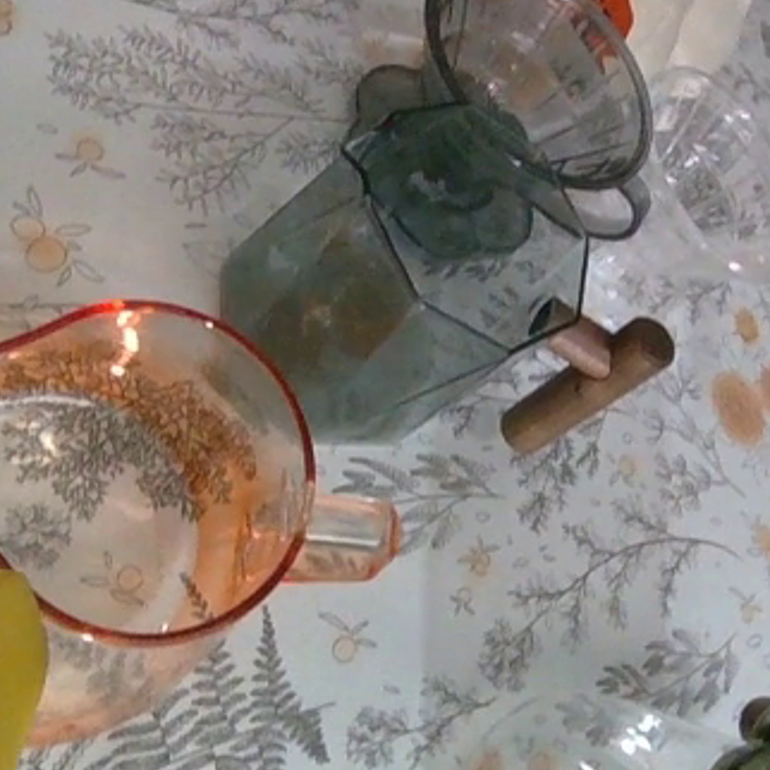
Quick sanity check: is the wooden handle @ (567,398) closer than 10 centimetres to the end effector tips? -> no
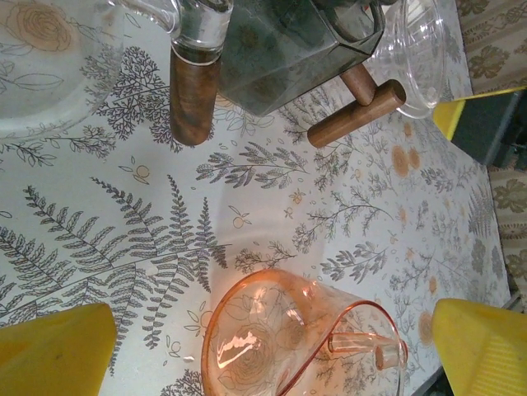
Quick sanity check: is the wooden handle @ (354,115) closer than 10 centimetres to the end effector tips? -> no
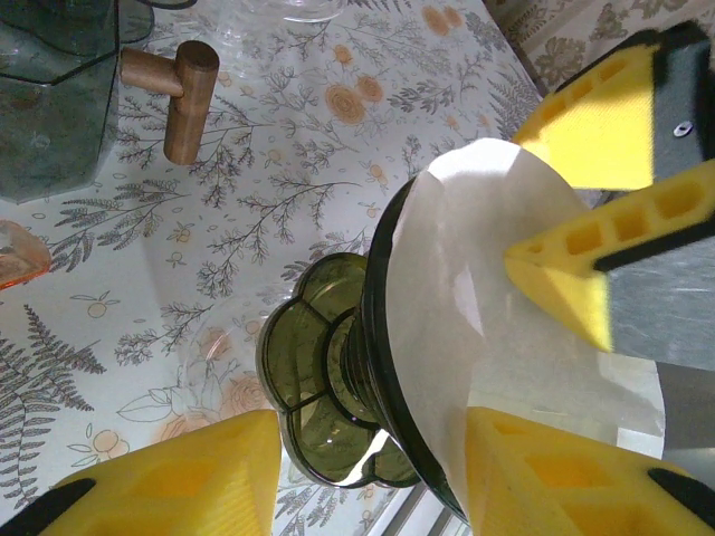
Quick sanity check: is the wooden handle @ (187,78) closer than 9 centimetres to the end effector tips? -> no
